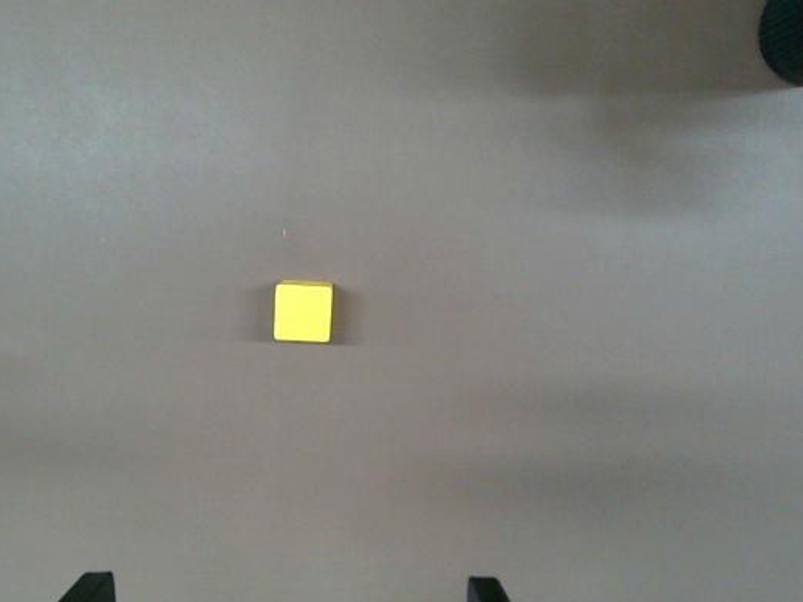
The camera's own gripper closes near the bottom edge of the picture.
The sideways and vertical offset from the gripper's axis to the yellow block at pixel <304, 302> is 14mm to the left and 80mm up.
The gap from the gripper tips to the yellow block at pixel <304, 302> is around 385mm.
